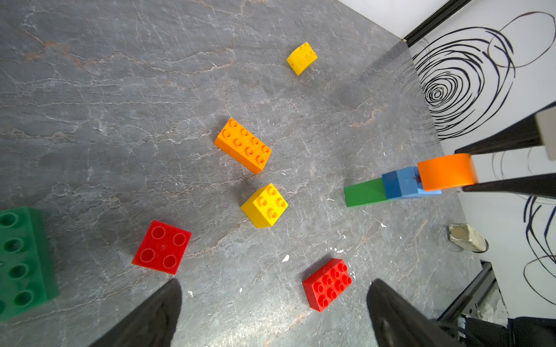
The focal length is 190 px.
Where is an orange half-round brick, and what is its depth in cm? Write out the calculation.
Location: (448, 171)
Opposite edges: (444, 156), (450, 187)
Size in pixels = √((450 − 444)² + (187 − 156)²) = 32 px
Physical size ≈ 3.2 cm
Distance = focal length × physical size ÷ size in pixels = 190 × 3.2 ÷ 32 = 19.0 cm
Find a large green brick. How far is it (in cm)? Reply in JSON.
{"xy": [365, 193], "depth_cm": 29.1}
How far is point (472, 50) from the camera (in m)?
0.574
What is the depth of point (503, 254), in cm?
53.6
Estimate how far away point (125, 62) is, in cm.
20.4
